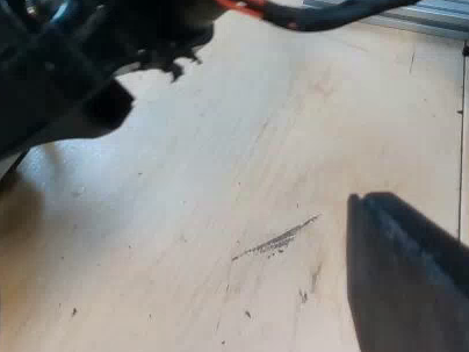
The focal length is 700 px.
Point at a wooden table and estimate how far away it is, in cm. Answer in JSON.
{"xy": [254, 150], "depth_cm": 45.5}
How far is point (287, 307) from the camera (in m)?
0.353
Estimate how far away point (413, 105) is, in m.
0.502
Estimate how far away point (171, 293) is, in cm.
35.9
